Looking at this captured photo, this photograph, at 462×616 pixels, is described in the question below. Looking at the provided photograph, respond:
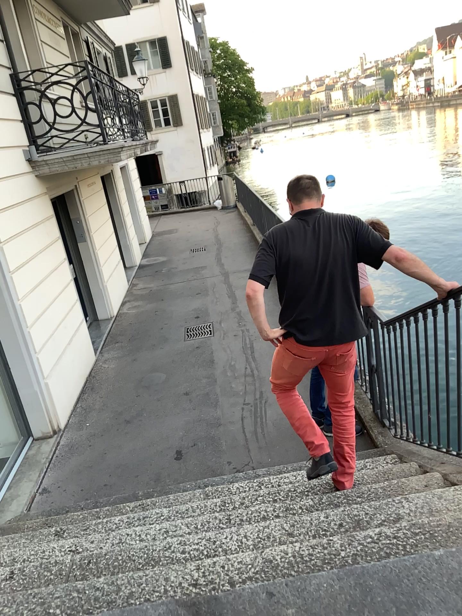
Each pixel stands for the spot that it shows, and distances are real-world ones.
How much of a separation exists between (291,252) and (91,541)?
174cm

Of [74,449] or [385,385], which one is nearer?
[385,385]

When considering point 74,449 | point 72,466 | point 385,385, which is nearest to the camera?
point 385,385

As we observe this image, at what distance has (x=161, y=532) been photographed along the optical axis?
8.40ft

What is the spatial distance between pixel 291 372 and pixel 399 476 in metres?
0.83

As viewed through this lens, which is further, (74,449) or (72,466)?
(74,449)

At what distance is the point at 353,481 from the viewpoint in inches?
109

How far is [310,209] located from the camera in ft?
8.18

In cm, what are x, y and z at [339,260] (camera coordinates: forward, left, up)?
(243, -51, 22)

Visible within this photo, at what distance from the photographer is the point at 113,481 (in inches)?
163

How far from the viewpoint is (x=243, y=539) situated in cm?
221

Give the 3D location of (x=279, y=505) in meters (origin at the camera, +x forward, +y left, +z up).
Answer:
(2.64, -0.24, -1.02)

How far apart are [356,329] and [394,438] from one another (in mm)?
1358

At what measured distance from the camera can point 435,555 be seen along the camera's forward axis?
160 cm

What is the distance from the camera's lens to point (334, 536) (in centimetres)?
202

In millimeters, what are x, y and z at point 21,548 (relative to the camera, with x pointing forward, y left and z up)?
(2658, 1086, -1252)

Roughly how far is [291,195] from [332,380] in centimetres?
99

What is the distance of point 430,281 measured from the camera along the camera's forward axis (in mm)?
2344

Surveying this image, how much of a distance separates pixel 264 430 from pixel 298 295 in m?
2.41

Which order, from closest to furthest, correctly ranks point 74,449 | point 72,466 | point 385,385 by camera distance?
1. point 385,385
2. point 72,466
3. point 74,449

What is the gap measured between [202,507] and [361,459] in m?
1.10

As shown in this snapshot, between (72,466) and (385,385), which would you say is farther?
(72,466)

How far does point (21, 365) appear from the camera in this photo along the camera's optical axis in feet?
15.7
